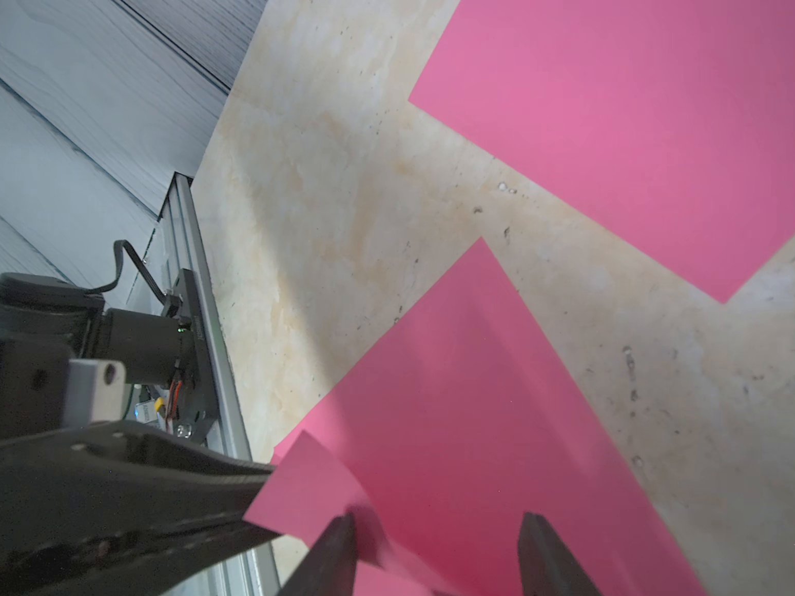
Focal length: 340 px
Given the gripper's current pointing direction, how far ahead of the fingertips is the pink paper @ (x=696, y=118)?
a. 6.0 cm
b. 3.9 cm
a. 6.0 cm
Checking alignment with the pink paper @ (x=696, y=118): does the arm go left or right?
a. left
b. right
b. right
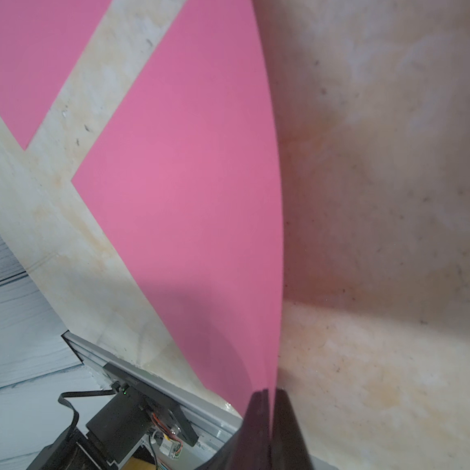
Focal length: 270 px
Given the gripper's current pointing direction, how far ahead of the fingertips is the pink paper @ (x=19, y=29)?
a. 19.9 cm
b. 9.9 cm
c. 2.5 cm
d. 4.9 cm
b. 9.9 cm
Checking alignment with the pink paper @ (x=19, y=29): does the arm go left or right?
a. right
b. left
b. left
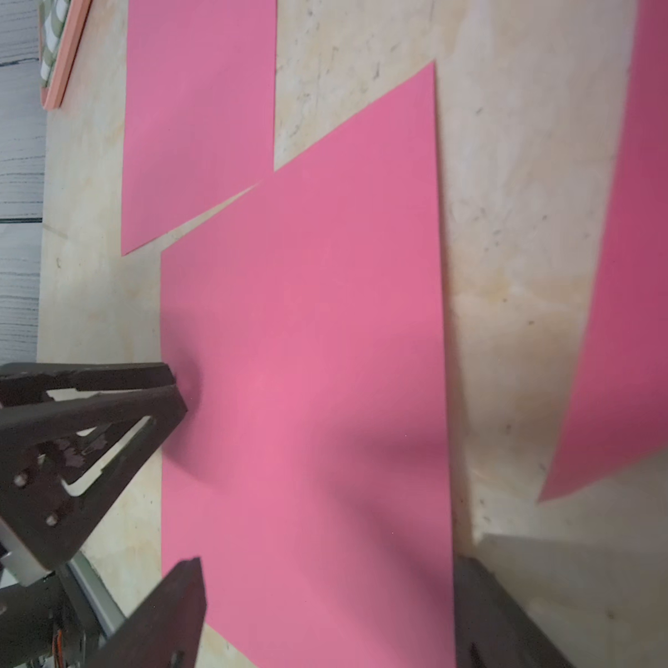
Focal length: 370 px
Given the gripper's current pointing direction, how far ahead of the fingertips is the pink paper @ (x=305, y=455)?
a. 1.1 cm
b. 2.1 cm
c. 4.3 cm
c. 4.3 cm
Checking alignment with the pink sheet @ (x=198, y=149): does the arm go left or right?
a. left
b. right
a. left
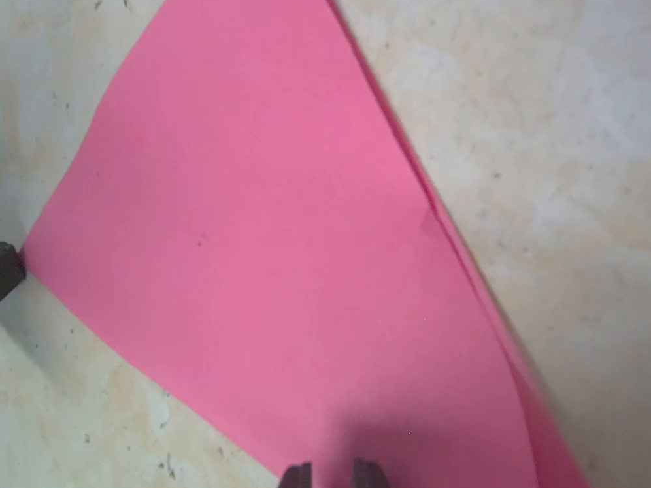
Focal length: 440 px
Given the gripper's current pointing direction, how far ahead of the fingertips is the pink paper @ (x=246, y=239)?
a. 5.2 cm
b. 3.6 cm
b. 3.6 cm
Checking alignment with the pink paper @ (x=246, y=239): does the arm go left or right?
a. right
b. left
b. left
